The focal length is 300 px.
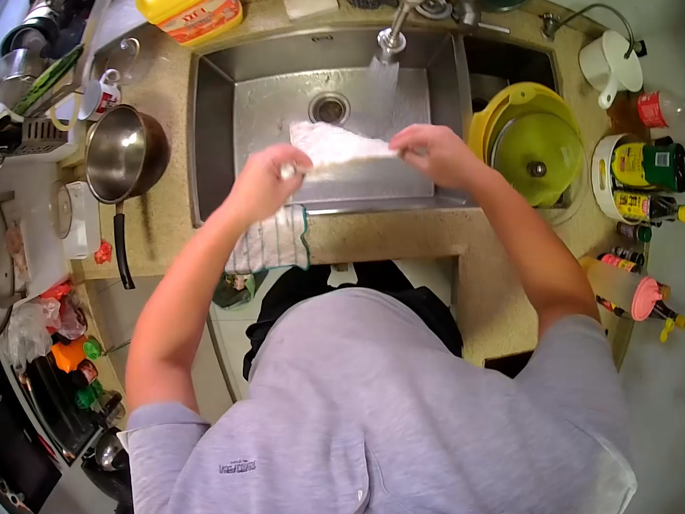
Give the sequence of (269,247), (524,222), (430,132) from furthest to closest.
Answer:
(269,247), (430,132), (524,222)

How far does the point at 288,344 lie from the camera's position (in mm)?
329

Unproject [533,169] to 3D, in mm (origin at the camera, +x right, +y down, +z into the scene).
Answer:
(376, -177, 482)

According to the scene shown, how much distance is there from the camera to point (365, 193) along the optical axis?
751 millimetres

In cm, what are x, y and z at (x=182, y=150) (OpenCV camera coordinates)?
(-32.6, -21.0, 50.5)

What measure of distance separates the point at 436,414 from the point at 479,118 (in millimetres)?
479

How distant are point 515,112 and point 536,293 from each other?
341 millimetres

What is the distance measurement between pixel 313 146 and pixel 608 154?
24.73 inches

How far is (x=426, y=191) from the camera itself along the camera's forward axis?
2.375 ft

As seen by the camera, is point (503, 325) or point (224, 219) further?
point (503, 325)

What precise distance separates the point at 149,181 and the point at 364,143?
431 millimetres

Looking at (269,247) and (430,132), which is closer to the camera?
(430,132)

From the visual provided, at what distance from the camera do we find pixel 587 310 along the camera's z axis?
277 millimetres

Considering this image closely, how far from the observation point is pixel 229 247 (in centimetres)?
34.6

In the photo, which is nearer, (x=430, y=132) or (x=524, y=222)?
(x=524, y=222)

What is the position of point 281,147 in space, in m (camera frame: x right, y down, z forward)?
(-0.085, -0.146, 0.375)

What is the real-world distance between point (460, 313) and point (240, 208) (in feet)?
1.531

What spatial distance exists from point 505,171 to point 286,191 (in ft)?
1.645

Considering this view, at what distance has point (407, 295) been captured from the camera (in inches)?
19.00

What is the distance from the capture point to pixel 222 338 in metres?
1.394

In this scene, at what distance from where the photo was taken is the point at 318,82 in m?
0.667

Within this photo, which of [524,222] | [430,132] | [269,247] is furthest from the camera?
[269,247]

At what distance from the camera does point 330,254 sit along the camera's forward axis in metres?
0.547
